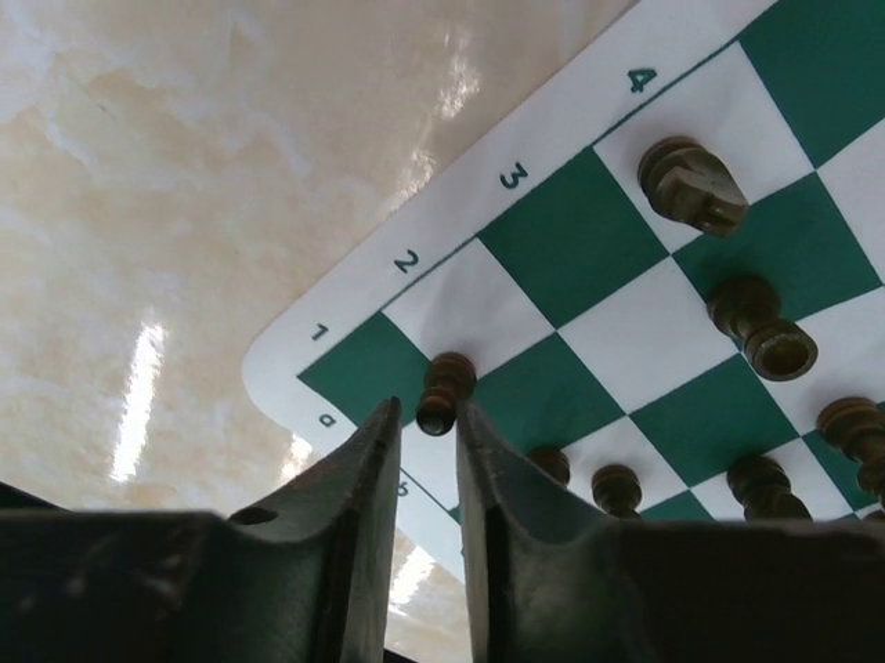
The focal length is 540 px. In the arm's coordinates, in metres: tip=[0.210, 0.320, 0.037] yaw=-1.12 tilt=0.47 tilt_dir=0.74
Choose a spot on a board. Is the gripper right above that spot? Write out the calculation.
Board: at (533, 263)
Where the gripper would land: (428, 409)
Gap right in the image ≈ 0.026 m
Gap up in the image ≈ 0.037 m
Image right, in the arm's axes = (cos(yaw), sin(yaw)) = (cos(-1.12), sin(-1.12)) = (0.436, -0.900)
Image up, in the arm's axes = (-sin(yaw), cos(yaw)) = (0.900, 0.436)
Move = gap right × image right + gap up × image up = 0.026 × (0.436, -0.900) + 0.037 × (0.900, 0.436) = (0.045, -0.007) m
Target = tip + move = (0.210, 0.320) + (0.045, -0.007) = (0.255, 0.313) m
Length of the move = √(0.045² + (-0.007)²) = 0.046 m
Lined up (within 0.02 m)? 0.046 ≥ 0.02, so no
